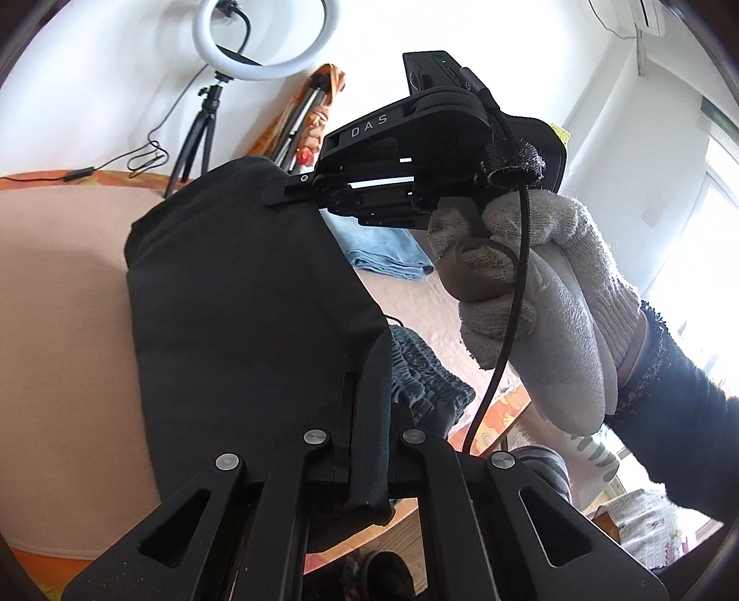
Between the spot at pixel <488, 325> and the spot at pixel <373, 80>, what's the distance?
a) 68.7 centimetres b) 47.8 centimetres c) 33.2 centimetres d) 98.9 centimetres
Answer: a
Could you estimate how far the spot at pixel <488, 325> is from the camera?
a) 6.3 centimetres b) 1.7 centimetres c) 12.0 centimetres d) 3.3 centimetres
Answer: c
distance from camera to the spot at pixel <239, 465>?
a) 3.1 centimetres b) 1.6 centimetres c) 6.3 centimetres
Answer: c
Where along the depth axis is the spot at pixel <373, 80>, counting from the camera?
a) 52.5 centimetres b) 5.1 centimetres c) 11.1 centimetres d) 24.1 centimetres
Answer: a
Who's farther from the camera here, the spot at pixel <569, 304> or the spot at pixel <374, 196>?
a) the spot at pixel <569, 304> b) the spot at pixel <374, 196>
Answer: b
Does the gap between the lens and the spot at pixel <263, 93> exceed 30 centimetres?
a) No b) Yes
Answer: b
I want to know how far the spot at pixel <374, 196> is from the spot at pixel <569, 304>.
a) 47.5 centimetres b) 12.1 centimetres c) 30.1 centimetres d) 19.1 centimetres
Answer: b
